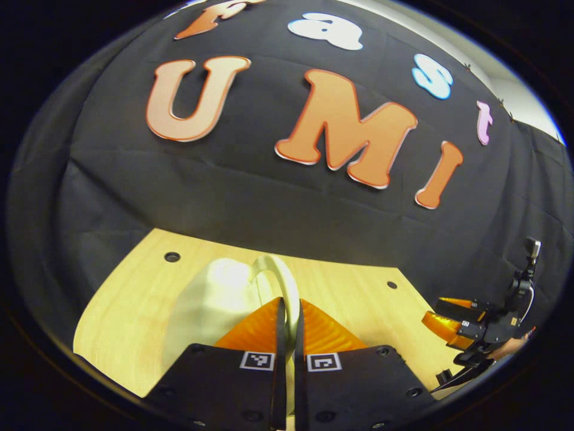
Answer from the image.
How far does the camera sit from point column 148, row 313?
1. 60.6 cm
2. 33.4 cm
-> 2
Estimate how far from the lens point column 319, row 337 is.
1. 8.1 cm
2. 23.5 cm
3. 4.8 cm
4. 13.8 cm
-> 1
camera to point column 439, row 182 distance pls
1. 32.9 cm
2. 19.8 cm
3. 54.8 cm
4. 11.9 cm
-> 3
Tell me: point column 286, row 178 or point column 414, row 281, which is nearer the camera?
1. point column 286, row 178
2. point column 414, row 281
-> 1
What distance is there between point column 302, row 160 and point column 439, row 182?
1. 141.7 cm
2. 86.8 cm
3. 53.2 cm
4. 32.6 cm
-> 3
